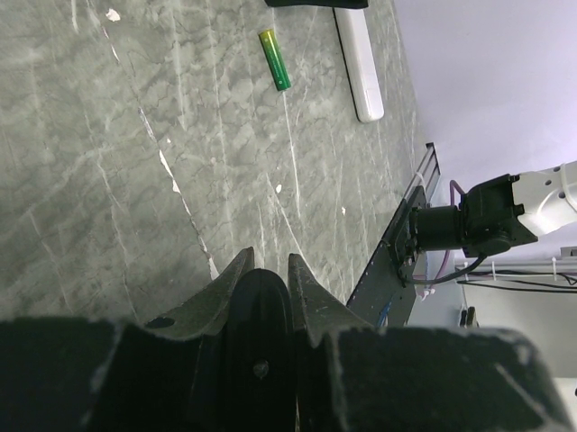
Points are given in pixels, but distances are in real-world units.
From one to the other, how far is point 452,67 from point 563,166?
347mm

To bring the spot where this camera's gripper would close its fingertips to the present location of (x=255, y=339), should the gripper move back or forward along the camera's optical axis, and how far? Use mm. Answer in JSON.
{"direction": "back", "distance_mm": 109}

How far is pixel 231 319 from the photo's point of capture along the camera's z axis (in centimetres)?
7.9

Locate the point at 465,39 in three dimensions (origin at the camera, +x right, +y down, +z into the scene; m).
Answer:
(0.314, -0.316, 0.614)

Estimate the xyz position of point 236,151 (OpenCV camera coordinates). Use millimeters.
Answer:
(-32, -43, 225)

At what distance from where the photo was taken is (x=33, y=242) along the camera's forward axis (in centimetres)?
12.8

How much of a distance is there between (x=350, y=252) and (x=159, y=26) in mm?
250

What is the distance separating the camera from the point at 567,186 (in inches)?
14.37

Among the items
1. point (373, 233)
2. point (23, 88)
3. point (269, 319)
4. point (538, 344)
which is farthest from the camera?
point (538, 344)

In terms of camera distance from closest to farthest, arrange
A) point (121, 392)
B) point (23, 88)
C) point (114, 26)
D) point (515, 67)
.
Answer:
1. point (121, 392)
2. point (23, 88)
3. point (114, 26)
4. point (515, 67)

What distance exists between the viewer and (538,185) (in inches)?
15.38

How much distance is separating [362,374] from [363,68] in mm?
407

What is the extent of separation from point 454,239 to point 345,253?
0.207 m

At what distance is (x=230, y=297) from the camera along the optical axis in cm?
9.4

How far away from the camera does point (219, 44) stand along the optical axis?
0.222 meters

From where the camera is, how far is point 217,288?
0.335 ft

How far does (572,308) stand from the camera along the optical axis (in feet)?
2.646

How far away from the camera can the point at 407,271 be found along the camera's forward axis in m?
0.467

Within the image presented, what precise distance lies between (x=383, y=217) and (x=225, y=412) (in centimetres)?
40.3

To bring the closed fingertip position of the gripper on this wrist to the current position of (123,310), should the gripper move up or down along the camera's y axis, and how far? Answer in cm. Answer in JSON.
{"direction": "down", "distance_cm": 2.2}

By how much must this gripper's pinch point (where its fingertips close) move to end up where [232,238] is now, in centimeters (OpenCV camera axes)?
(-2.7, -0.6, 6.5)

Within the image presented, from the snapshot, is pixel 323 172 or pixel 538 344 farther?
pixel 538 344

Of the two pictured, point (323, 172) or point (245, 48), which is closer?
point (245, 48)

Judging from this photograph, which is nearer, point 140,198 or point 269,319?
point 269,319

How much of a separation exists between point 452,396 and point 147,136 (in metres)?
0.173

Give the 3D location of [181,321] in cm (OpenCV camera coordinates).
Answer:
(-2.3, 2.3, 7.7)

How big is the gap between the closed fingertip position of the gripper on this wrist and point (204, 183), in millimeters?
75
